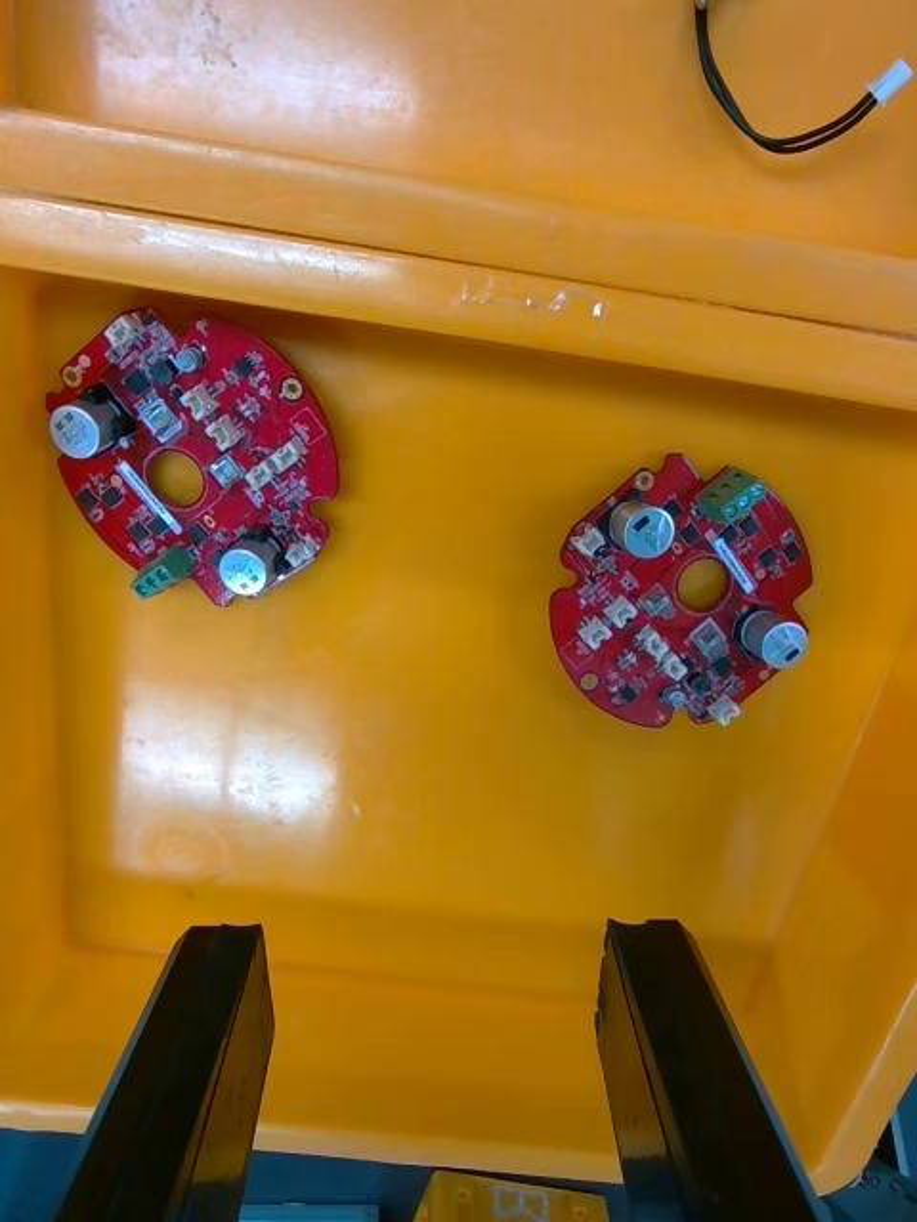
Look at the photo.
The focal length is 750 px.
Query: For a 0.064 metres opening, is the round red circuit board at (625, 634) narrow enough?
A) No
B) Yes
Result: A)
